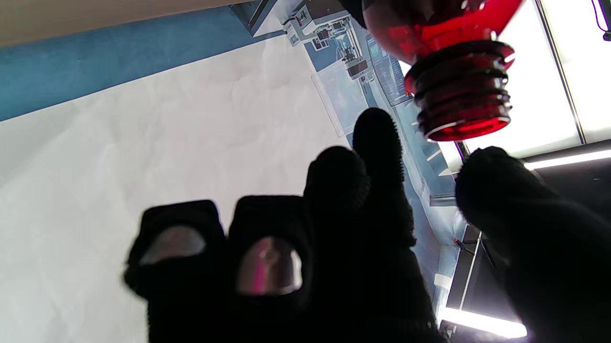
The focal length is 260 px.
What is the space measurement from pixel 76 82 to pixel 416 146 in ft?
3.706

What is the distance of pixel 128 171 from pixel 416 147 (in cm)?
106.2

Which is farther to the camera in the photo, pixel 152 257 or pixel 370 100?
pixel 370 100

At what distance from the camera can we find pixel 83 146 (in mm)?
428

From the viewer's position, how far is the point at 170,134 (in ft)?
1.698

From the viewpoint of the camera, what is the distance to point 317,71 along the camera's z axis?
2.661ft

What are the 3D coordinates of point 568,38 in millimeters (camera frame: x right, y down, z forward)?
(2327, -1183, 2303)

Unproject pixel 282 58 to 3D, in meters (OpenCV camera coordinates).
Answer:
(-0.080, -0.309, 0.727)

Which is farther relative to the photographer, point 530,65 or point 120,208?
point 530,65

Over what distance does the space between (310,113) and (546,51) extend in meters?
2.917

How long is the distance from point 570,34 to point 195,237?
3465mm

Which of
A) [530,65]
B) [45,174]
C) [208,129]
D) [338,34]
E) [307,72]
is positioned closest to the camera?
[45,174]

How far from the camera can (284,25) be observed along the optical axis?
743mm

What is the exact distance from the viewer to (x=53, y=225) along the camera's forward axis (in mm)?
392

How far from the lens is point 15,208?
369 mm

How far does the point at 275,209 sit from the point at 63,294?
0.521m

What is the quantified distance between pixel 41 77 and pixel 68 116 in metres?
0.068

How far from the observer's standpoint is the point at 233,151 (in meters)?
0.598

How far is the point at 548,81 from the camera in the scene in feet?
8.202

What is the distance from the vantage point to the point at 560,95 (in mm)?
2506

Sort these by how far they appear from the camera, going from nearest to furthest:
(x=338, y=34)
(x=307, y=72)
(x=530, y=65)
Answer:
(x=307, y=72), (x=338, y=34), (x=530, y=65)

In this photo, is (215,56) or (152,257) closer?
(152,257)

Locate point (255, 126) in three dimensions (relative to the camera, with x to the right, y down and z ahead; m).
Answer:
(-0.138, -0.106, 0.644)
